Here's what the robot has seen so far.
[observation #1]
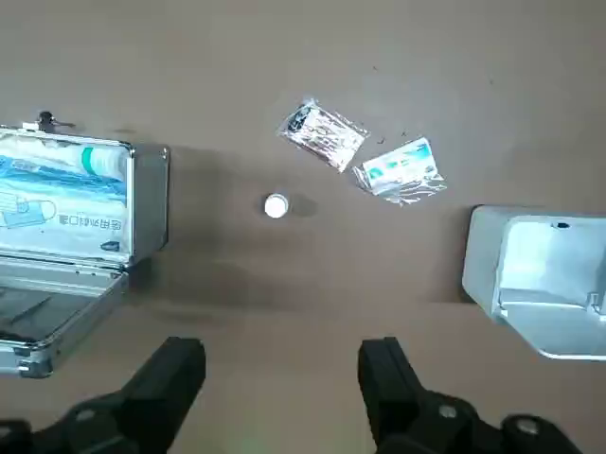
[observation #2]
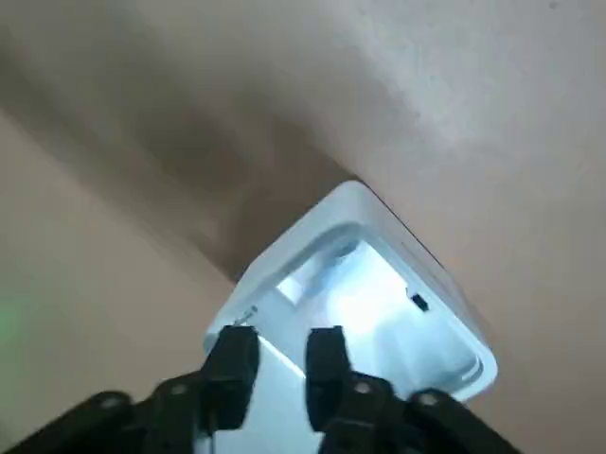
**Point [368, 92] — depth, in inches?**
11

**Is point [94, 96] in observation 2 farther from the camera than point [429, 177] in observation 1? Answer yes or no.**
no

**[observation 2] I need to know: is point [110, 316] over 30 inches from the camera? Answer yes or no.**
no

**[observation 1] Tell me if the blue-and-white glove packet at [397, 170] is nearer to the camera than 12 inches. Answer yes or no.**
no

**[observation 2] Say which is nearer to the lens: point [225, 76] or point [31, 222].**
point [225, 76]

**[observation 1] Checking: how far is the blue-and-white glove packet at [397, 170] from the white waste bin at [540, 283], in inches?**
11

